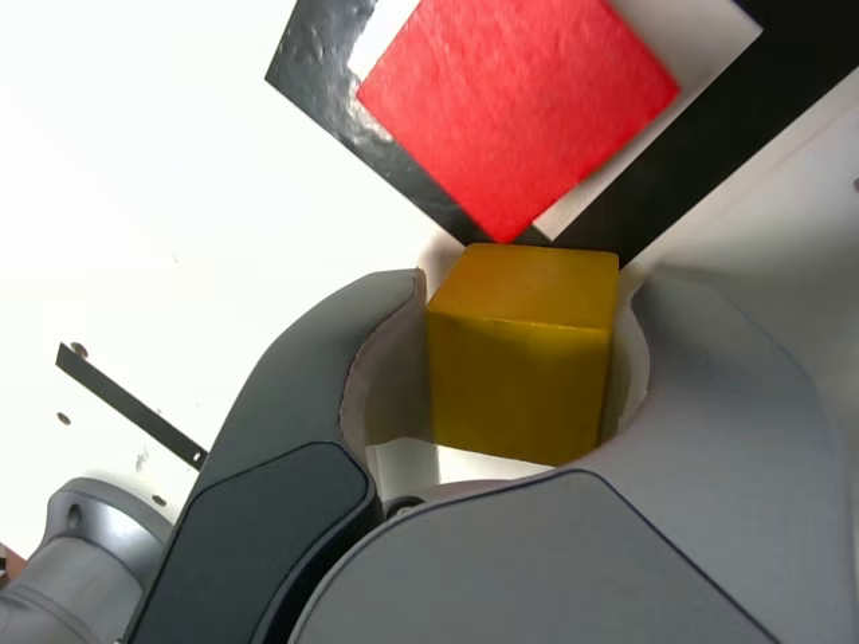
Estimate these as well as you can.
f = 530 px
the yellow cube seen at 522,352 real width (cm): 4
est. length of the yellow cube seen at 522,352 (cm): 5
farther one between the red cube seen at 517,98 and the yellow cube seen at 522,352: yellow cube
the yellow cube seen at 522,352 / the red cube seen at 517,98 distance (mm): 48
